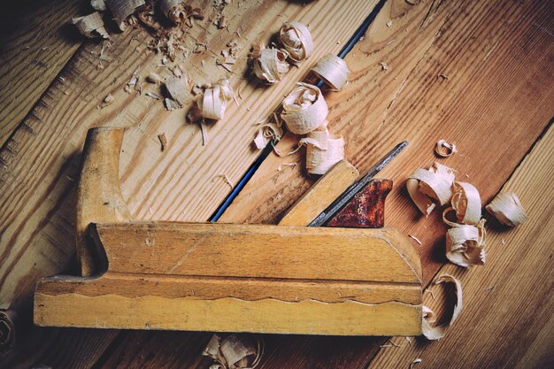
Seen from the camera, the surface at (500, 245) lies further off than the wooden hand plane @ (236, 265) by about 0.066 metres.
Seen from the camera, the curled shaving @ (430, 314) lies further off than the dark steel blade @ (355, 188) by about 0.050 metres.
Seen from the camera, the surface at (196, 9) lies further off than the surface at (278, 258) by about 0.053 metres.
The segment joining the surface at (278, 258) and the wooden hand plane @ (236, 265) has a length of 0.025 metres.
A straight line from the dark steel blade @ (355, 188) to the curled shaving @ (430, 314) would be 0.118 metres long.
